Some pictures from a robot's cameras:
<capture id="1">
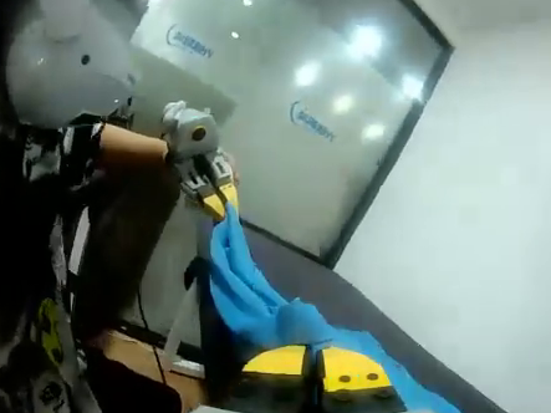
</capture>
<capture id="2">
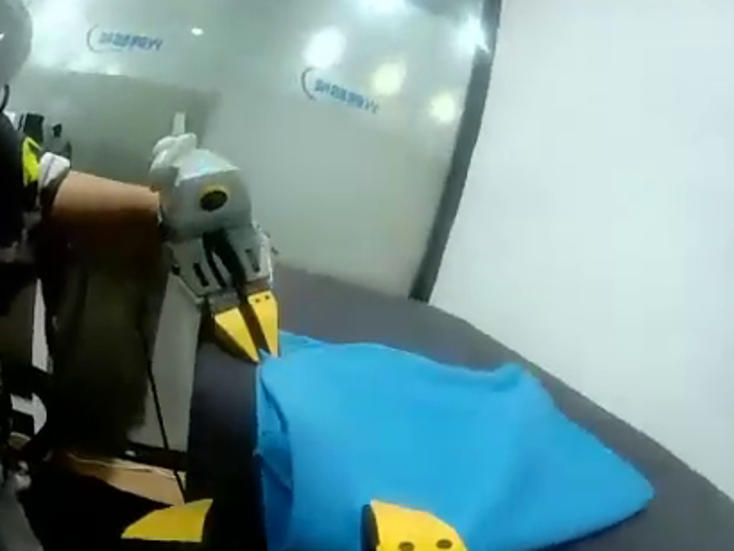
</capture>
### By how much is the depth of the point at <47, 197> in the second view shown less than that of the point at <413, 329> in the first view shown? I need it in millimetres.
402 mm

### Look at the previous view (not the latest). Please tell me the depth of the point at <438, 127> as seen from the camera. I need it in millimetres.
about 1053 mm

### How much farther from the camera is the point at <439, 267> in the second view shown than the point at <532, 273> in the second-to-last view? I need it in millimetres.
790 mm

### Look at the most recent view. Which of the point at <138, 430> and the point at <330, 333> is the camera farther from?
the point at <138, 430>

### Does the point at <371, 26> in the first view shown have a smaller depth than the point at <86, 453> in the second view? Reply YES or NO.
NO

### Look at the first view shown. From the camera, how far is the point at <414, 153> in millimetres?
about 1130 mm

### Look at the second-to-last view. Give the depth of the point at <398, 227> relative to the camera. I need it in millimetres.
about 1018 mm

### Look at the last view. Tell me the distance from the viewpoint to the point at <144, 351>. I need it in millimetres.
about 982 mm

